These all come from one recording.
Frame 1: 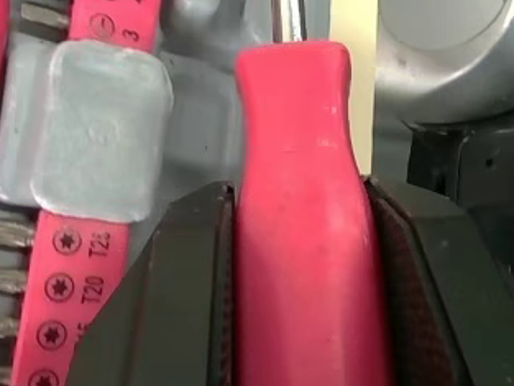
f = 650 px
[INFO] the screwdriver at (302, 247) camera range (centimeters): 8
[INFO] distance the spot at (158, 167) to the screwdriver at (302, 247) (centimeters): 5
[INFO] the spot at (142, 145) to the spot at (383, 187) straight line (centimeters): 5
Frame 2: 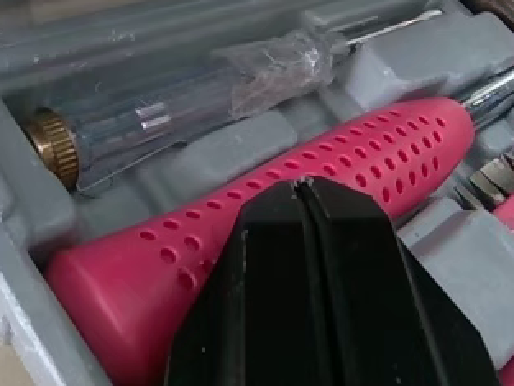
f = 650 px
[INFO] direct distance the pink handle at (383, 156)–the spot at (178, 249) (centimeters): 5
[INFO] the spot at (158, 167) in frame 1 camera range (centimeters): 12
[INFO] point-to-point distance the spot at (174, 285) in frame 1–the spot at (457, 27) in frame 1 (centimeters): 23
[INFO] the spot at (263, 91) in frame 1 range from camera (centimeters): 9
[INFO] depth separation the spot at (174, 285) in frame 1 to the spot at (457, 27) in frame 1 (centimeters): 19
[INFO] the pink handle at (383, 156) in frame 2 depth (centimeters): 12
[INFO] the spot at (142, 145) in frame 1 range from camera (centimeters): 12
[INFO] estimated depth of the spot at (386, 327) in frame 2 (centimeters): 6
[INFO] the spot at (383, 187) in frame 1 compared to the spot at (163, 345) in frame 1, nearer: spot at (163, 345) in frame 1
